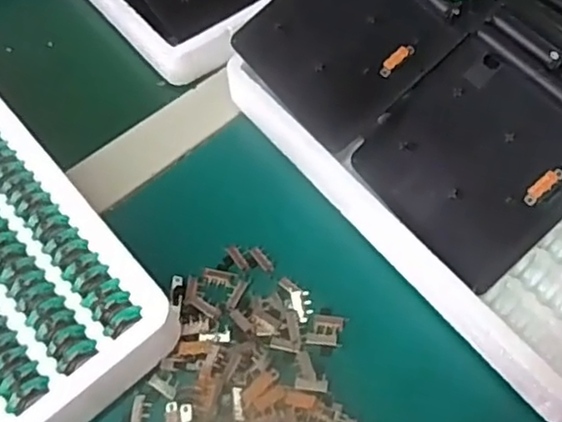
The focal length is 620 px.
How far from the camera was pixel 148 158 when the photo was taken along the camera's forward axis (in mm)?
403

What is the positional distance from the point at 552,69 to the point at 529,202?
0.236 feet

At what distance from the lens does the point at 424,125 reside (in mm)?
349

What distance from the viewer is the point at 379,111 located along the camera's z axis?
0.359 metres

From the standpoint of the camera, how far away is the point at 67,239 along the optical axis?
1.132ft

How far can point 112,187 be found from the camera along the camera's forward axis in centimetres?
39.3

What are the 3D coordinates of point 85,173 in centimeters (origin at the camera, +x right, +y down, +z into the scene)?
(-11.8, -2.6, 39.5)

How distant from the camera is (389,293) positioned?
1.151ft

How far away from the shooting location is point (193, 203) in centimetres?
38.7

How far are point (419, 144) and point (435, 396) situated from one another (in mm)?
133

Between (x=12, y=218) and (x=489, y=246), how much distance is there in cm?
25.6

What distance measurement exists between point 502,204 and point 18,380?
0.810ft

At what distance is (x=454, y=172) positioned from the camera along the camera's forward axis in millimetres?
338

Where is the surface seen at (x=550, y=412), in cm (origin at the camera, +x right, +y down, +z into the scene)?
(13.2, 9.5, 30.7)

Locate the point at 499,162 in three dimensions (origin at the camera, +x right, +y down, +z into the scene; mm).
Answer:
(118, -27, 326)

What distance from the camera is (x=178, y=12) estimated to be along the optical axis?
16.80 inches

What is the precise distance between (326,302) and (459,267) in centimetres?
7.5
